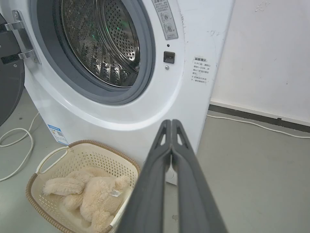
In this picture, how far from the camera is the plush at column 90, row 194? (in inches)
18.0 in

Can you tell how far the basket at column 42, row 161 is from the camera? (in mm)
495 mm

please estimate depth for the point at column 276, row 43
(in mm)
614 mm

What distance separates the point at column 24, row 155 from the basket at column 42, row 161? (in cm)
33.3 cm

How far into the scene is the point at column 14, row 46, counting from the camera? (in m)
0.417 m

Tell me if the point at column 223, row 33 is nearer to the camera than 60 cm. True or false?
True

